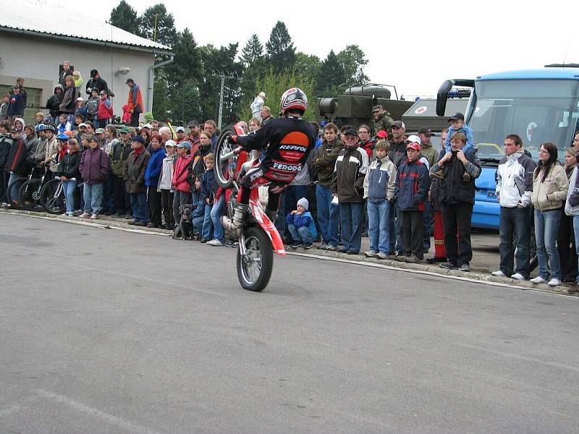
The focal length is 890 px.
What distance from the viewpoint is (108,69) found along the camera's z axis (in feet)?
121

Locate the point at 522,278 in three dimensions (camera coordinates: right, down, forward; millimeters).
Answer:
(3352, 889, 12727)

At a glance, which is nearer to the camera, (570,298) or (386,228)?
(570,298)

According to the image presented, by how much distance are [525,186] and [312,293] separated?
4037 millimetres

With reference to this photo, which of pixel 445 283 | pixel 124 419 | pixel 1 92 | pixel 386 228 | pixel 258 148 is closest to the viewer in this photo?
pixel 124 419

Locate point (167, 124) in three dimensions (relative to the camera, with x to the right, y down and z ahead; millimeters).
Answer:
(-3413, -2582, 24797)

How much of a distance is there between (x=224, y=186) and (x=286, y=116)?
1762mm

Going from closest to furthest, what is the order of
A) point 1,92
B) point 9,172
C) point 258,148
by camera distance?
1. point 258,148
2. point 9,172
3. point 1,92

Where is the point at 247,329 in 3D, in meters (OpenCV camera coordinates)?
(-0.38, 1.02, 8.05)

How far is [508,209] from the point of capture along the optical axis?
12883 millimetres

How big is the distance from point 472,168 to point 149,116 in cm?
1651

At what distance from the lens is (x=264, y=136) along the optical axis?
10.2 meters

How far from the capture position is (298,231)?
1576cm

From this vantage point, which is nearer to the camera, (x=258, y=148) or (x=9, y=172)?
(x=258, y=148)

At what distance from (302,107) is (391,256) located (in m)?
5.04

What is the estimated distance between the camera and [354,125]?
24.5 metres

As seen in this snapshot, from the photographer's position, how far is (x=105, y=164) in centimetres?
2011

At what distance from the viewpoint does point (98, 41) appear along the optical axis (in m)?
35.9

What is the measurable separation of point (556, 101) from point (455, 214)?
12.8 ft

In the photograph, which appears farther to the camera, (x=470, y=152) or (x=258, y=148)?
(x=470, y=152)

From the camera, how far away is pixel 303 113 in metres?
10.7

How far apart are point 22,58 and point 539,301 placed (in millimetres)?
27622

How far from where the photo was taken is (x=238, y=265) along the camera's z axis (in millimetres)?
10664
